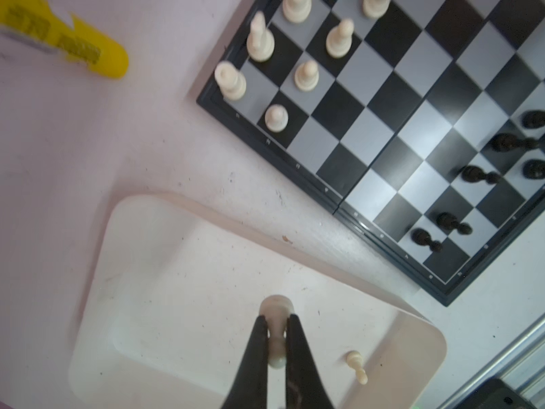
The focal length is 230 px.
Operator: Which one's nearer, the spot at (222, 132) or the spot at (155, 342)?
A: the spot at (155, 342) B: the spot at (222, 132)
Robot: B
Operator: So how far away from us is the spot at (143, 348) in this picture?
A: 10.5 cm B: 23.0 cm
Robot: B
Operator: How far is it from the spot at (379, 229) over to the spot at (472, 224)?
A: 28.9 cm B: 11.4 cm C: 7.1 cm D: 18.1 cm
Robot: C
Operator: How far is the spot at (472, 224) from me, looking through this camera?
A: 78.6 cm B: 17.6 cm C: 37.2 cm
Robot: B
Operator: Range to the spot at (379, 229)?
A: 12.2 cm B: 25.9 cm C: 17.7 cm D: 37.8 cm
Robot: C
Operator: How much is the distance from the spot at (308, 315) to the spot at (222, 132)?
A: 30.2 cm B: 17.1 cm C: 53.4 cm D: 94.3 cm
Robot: B
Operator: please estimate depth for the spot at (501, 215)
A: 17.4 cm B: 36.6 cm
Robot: A
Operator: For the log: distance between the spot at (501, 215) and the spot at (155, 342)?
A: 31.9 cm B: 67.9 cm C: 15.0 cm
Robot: A
